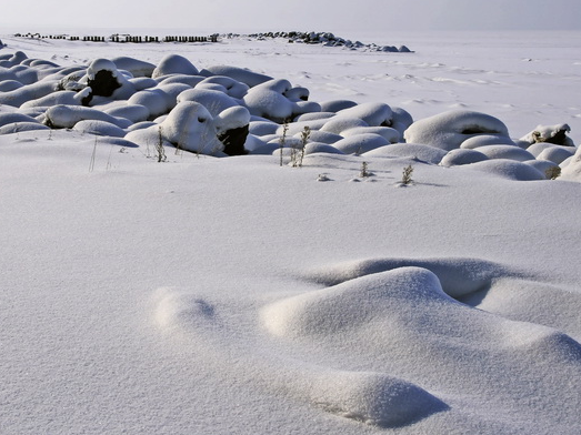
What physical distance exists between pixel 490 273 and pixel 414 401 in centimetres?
88

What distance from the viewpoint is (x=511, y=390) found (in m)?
1.38

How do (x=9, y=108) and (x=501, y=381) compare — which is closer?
(x=501, y=381)

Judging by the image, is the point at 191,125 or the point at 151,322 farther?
the point at 191,125

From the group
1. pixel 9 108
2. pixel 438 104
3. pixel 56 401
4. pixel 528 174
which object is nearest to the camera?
pixel 56 401

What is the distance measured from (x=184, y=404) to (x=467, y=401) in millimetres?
567

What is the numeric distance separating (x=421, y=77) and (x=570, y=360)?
1472 centimetres

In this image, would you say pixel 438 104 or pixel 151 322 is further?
pixel 438 104

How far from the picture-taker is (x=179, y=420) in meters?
1.23

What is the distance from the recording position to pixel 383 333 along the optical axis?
1557 millimetres

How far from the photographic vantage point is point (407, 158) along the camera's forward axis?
386 cm

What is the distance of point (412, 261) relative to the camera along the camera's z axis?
6.78ft

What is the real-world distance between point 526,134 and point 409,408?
773cm

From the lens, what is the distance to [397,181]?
3209 millimetres

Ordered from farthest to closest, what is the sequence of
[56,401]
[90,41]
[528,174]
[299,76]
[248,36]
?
[248,36] > [90,41] > [299,76] > [528,174] > [56,401]

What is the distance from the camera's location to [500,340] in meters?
1.56

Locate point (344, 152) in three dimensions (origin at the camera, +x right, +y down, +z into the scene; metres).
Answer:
(0.42, -0.51, 5.05)

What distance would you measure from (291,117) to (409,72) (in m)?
9.34

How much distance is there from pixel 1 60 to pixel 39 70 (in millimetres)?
2134

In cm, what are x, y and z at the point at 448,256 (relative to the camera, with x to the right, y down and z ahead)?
(52, 13, 215)

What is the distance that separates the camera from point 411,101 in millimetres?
11072

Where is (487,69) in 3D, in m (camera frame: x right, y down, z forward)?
(5.38, -4.06, 17.80)

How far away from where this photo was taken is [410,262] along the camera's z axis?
2058 mm
